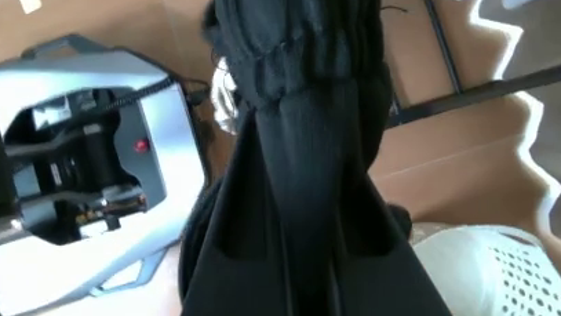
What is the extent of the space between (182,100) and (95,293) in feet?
1.594

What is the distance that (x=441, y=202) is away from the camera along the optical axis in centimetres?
119.1

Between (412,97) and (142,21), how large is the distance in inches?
29.95

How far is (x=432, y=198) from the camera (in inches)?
46.88

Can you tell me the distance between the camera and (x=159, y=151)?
3.157 feet

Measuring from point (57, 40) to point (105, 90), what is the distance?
0.169m

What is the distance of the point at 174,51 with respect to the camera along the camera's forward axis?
1.201m

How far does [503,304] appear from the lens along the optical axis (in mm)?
1113

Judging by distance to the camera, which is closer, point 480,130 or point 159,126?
point 159,126

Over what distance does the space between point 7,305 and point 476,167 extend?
1.183 meters

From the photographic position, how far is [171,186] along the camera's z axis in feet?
3.156

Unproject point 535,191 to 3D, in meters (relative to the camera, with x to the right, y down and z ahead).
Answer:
(0.654, 0.083, 1.182)

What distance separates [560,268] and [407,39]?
712mm

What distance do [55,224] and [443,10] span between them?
1132 mm

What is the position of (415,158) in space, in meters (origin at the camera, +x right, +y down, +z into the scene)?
(0.351, -0.003, 1.187)

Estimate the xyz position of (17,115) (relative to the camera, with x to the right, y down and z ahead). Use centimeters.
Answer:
(-61.6, -10.1, 99.7)

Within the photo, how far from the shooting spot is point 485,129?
117.9 centimetres

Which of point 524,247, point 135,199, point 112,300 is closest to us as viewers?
point 524,247

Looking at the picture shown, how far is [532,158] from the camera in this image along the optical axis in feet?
3.834

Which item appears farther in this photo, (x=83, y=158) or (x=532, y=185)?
(x=532, y=185)

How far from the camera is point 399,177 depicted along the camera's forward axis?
1191 millimetres

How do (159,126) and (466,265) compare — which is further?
(466,265)

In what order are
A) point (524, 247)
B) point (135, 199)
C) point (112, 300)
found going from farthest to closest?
point (112, 300) > point (135, 199) > point (524, 247)
